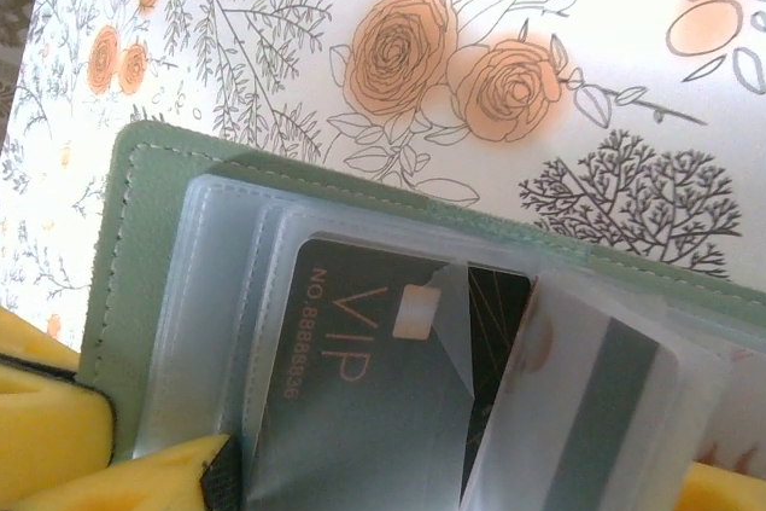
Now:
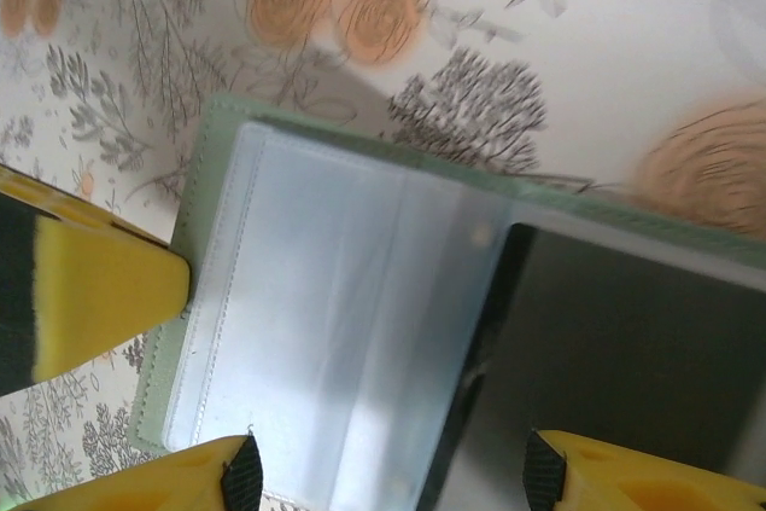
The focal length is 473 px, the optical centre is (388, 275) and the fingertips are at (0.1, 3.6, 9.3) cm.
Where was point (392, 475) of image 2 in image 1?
out of view
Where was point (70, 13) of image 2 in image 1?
[156, 74]
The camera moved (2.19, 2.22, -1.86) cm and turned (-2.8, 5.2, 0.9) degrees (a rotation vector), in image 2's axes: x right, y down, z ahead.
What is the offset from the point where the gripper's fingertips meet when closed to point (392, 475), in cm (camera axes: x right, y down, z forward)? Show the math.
Match in image 1: out of view, so can't triangulate
Depth by eye ≈ 12.1 cm
Right of the camera = (x - centre x) · depth / focal length = (392 - 388) · 12.1 / 473 = 0.1 cm
Down from the camera = (y - centre y) · depth / focal length = (475 - 275) · 12.1 / 473 = 5.1 cm
From the fingertips = (right, down, depth) - fingertips = (0.1, 5.1, 12.1) - (0.1, 3.6, 9.3) = (0.0, 1.5, 2.8) cm
Is that point where the fingertips would close? no
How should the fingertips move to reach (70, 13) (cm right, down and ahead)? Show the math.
Match in image 1: (156, 74)
Lens distortion: small
Corrected for the turn = (156, 74) rotated by (2.8, -5.2, -0.9) degrees = (90, 39)
Parallax in y = 39 - 13 = 26 px
Pixels from centre = 39 - 275 = -236 px
Depth = (focal length · move down - pixels from centre · move ahead) / parallax = (473 · 2.22 - (-236) · (-1.86)) / 26 = (1050.06 - 438.96) / 26 = 611.1 / 26 = 23.5 cm
Right of the camera ≈ -16.0 cm
Down from the camera ≈ -13.2 cm
From the fingertips = (right, down, depth) - fingertips = (-16.0, -13.2, 23.5) - (0.1, 3.6, 9.3) = (-16.1, -16.8, 14.2) cm
Is that point where the fingertips would close? no
